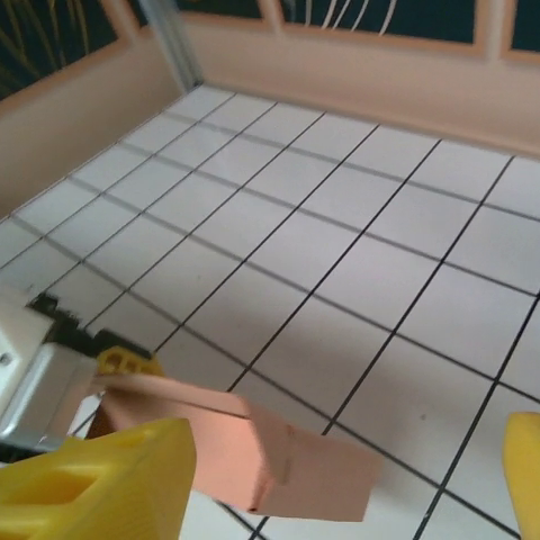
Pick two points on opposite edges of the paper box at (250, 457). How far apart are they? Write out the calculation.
Physical span ≈ 17.1 cm
Edges: (104, 397), (366, 505)
Span in pixels = √((366 - 104)² + (505 - 397)²) = 283 px
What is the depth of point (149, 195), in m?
0.634
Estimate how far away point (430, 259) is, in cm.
47.1
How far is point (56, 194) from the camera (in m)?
0.677
